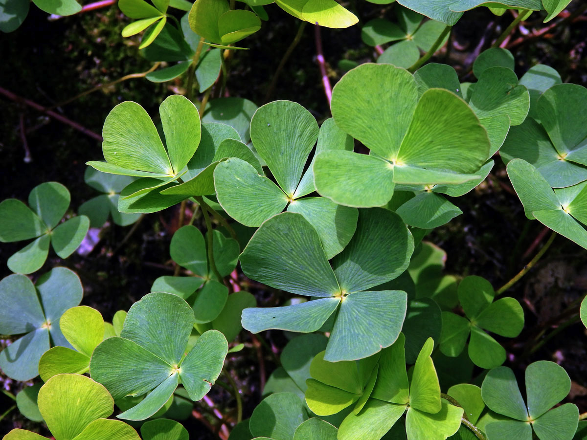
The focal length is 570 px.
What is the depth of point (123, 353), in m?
0.102
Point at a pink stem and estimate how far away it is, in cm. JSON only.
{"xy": [323, 65], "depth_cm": 14.5}
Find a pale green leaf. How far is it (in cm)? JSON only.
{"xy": [289, 257], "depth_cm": 9.5}
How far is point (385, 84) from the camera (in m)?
0.089
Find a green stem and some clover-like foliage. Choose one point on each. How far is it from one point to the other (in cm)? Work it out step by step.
Green stem: at (209, 237), depth ≈ 11.3 cm
Clover-like foliage: at (397, 139), depth ≈ 9.3 cm
Gap in the image plane ≈ 3.8 cm
Depth gap = 11.3 − 9.3 = 2.0 cm
Straight-line distance = √(gap in the image plane² + depth gap²) = √(3.8² + 2.0²) = 4.3 cm
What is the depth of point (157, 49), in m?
0.133
